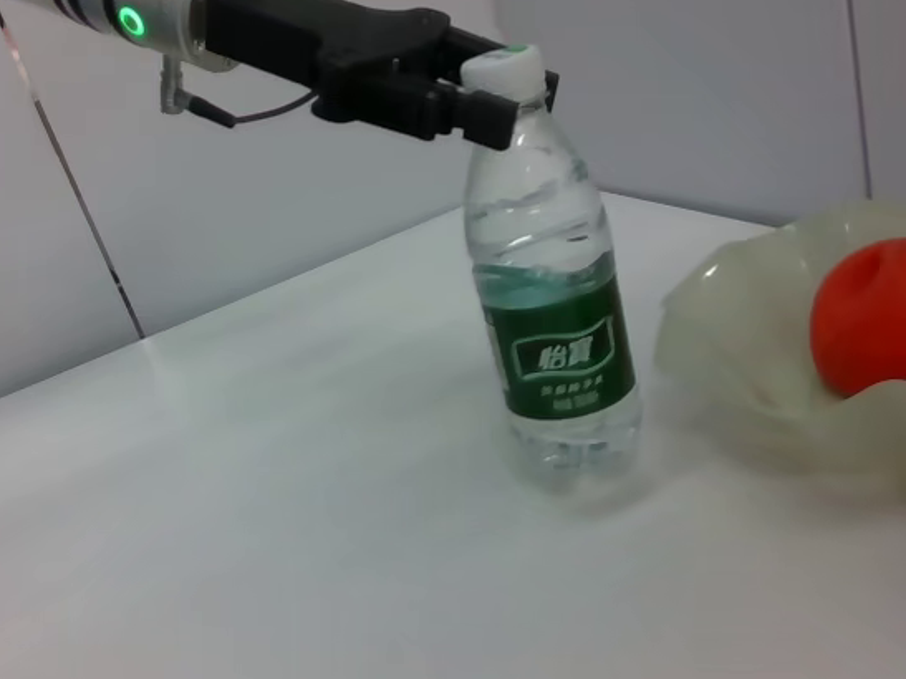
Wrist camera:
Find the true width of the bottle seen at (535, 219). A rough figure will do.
6 cm.
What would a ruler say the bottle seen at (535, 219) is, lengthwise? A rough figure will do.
19 cm.
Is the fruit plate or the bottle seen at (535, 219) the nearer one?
The bottle.
